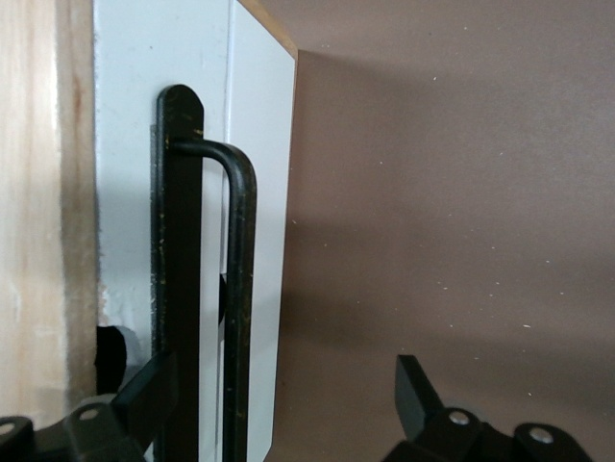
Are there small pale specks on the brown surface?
Yes, scattered across it
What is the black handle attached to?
A white panel
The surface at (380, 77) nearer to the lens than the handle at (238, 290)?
nope
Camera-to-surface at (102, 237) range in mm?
about 121 millimetres
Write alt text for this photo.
A close-up from a robot gripper shows a white door with a handle beside a brown surface.
